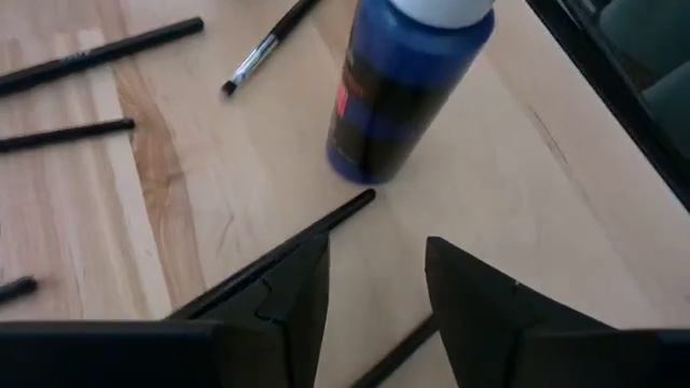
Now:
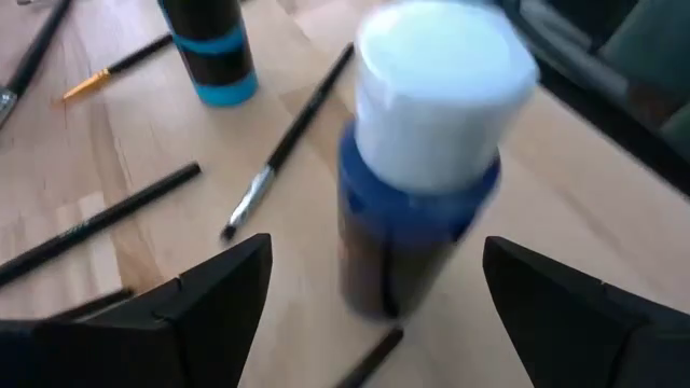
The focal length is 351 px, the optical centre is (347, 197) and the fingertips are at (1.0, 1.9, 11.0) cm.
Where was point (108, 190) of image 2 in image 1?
[108, 29]
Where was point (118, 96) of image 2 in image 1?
out of view
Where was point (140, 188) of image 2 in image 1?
[141, 31]
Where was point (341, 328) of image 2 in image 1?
[321, 183]
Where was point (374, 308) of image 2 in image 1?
[355, 158]
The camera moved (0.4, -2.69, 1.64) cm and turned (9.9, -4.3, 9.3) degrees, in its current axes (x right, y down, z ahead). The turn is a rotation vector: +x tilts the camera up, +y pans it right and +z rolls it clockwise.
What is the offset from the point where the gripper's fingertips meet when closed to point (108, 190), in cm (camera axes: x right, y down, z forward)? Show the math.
Same point in image 1: (108, 29)
Lens distortion: small
Corrected for the turn = (108, 29) rotated by (-9.9, 4.3, -9.3) degrees = (139, 138)
Shift in y = 138 - 190 = -52 px
Pixels from centre = 138 - 197 = -59 px
Depth = (focal length * move down - pixels from centre * move ahead) / shift = (351 * (-2.69) - (-59) * 1.64) / (-52) = (-944.19 - (-96.76)) / (-52) = -847.43 / (-52) = 16.3 cm
Right of the camera = (x - centre x) * depth / focal length = (108 - 347) * 16.3 / 351 = -11.1 cm
Down from the camera = (y - centre y) * depth / focal length = (190 - 197) * 16.3 / 351 = -0.3 cm
From the fingertips = (right, down, depth) - fingertips = (-11.1, -0.3, 16.3) - (1.0, 1.9, 11.0) = (-12.1, -2.2, 5.3) cm
Between the fingers? no
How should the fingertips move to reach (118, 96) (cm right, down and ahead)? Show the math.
Same point in image 1: out of view, so can't triangulate
Depth ~ 19.4 cm
Right of the camera ~ -12.8 cm
Down from the camera ~ -5.7 cm
From the fingertips = (right, down, depth) - fingertips = (-12.8, -5.7, 19.4) - (1.0, 1.9, 11.0) = (-13.8, -7.6, 8.4) cm
Between the fingers? no
